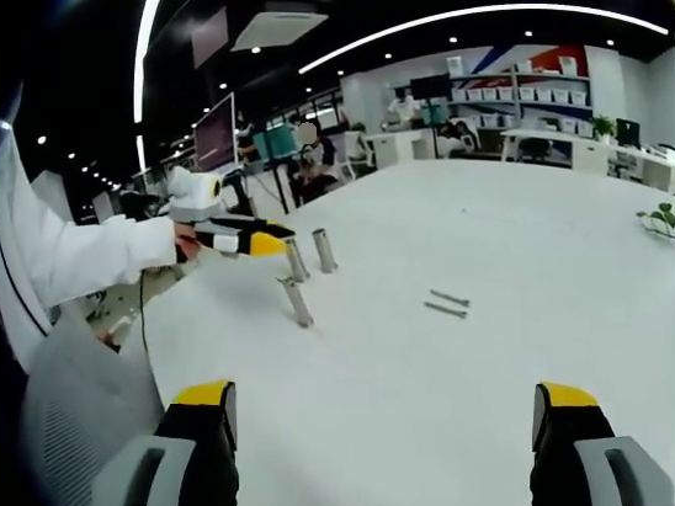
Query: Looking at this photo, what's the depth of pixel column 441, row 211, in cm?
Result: 50.7 cm.
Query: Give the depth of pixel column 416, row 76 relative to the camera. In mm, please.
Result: 4371 mm.
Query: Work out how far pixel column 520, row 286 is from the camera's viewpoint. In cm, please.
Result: 25.0 cm.
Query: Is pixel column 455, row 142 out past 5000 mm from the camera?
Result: No.
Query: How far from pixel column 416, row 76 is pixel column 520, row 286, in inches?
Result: 225.0 in.
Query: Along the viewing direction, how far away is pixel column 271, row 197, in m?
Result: 2.151 m.
